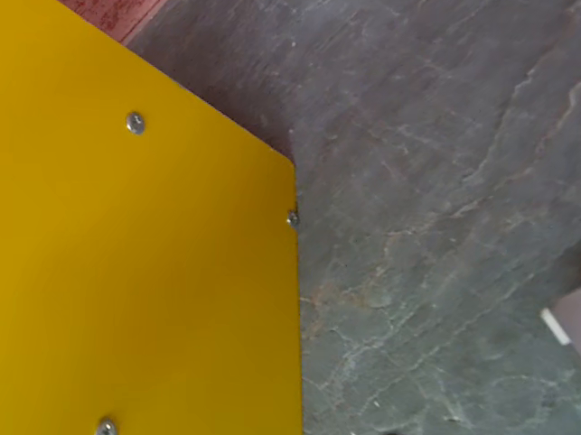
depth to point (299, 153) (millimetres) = 409
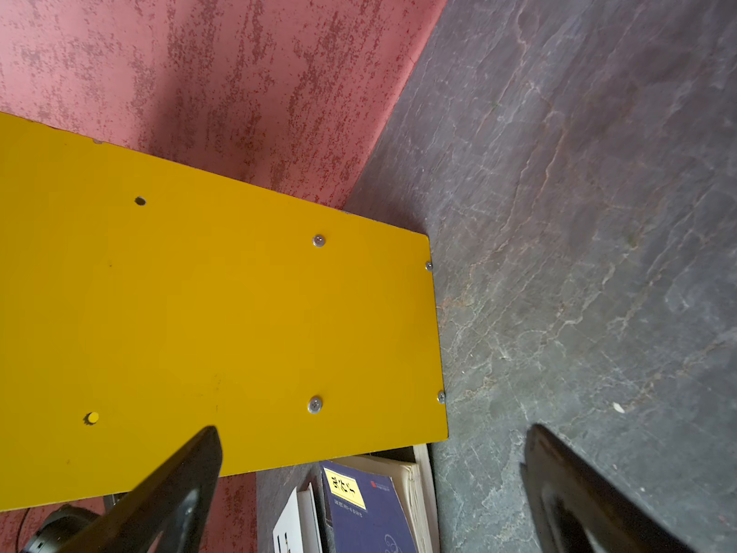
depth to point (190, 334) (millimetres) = 207
